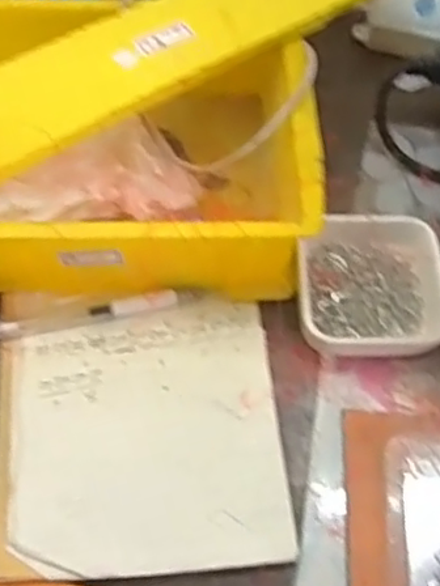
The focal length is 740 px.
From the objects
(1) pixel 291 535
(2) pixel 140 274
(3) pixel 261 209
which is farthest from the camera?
(3) pixel 261 209

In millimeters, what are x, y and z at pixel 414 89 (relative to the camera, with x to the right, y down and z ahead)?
(138, -144, 528)

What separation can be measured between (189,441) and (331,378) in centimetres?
9.1

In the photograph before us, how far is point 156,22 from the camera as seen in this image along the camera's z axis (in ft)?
1.393

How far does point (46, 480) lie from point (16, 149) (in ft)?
0.553

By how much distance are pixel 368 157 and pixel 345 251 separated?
8.3 centimetres

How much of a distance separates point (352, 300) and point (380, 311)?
1.7 centimetres

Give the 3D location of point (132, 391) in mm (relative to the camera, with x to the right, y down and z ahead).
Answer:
(-48, 54, 401)

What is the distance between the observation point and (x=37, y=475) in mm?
370

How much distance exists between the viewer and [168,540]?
1.189ft

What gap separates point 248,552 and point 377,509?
71mm

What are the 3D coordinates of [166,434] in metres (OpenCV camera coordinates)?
(-0.028, 0.076, 0.389)

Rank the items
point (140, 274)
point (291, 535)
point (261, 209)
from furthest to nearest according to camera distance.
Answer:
point (261, 209), point (140, 274), point (291, 535)

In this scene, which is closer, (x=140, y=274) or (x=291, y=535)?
(x=291, y=535)

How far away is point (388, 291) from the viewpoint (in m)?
0.432

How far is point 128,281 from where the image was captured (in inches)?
16.04

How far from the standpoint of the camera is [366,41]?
53.8 cm

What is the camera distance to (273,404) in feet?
1.321

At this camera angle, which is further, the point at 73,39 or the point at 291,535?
the point at 73,39

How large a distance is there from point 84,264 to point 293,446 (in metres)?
0.151

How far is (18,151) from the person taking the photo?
0.372 meters

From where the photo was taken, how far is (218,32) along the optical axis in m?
0.422
